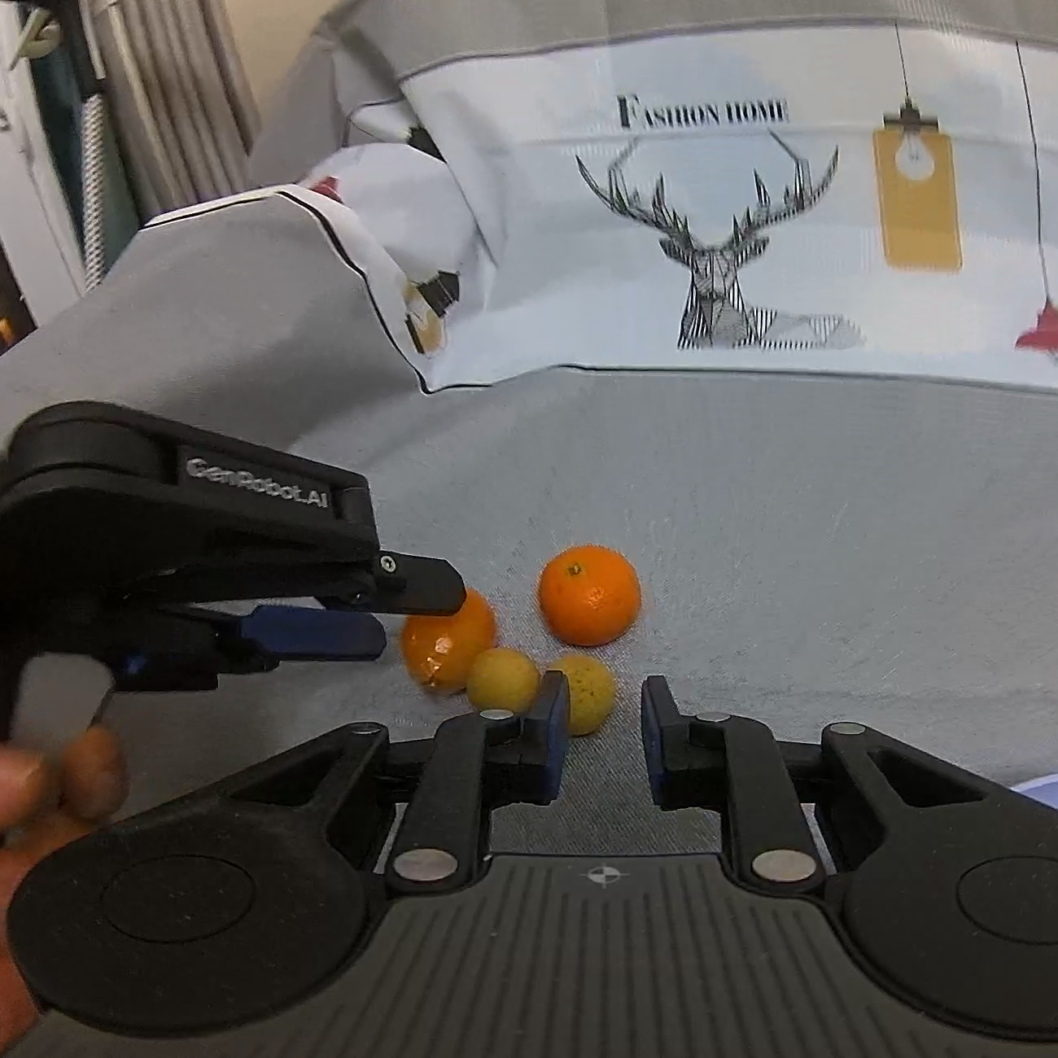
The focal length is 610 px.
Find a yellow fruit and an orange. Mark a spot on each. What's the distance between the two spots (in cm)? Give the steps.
Yellow fruit: pixel (588, 692), depth ~ 19.6 cm
Orange: pixel (448, 640), depth ~ 20.9 cm
Offset across the image ~ 5.2 cm
Depth offset = 20.9 - 19.6 = 1.3 cm
Distance = sqrt(offset across the image**2 + depth offset**2) = sqrt(5.2**2 + 1.3**2) = 5.4 cm
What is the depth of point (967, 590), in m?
0.21
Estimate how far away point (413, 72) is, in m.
0.37
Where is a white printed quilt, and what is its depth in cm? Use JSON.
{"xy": [775, 243], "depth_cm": 39.0}
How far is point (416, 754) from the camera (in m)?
0.09
